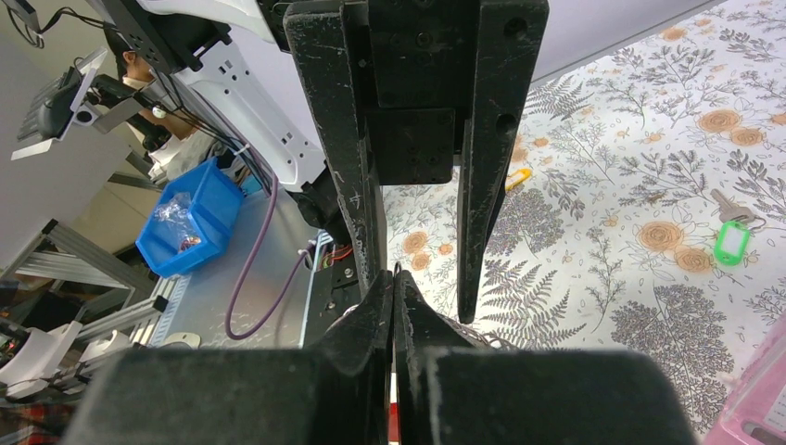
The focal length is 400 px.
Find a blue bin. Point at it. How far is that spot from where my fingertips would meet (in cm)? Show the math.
Where the fingertips would meet: pixel (394, 276), depth ~ 14.9 cm
Blue bin: pixel (217, 195), depth ~ 88.2 cm
Forward = object depth - fingertip depth = 88.2 - 14.9 = 73.3 cm
Right of the fingertips ~ -39.5 cm
Down from the fingertips ~ -8.9 cm
Straight-line distance = sqrt(forward**2 + right**2 + down**2) = sqrt(73.3**2 + (-39.5)**2 + (-8.9)**2) = 83.7 cm
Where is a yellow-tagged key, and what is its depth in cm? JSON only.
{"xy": [519, 175], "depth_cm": 57.2}
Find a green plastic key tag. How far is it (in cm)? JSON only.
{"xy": [735, 234], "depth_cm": 37.7}
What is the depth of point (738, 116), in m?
0.466
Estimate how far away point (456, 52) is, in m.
0.145
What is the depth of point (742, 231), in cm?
37.7
